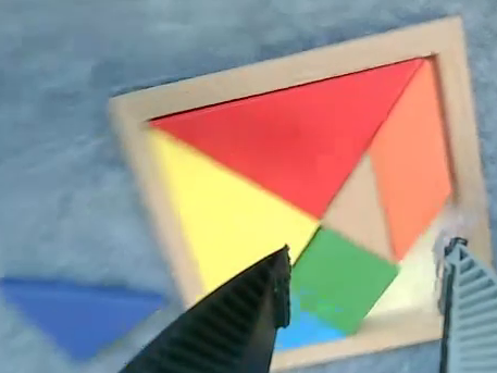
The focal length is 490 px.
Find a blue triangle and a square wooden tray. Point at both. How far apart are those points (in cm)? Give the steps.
Blue triangle: at (73, 310), depth ~ 19.1 cm
Square wooden tray: at (456, 136), depth ~ 17.2 cm
Difference across the image ~ 15.8 cm
Depth difference = 19.1 - 17.2 = 1.9 cm
Straight-line distance = sqrt(difference across the image**2 + depth difference**2) = sqrt(15.8**2 + 1.9**2) = 15.9 cm
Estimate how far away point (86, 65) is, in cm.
17.1
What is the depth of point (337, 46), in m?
0.162
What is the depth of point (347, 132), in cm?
17.0
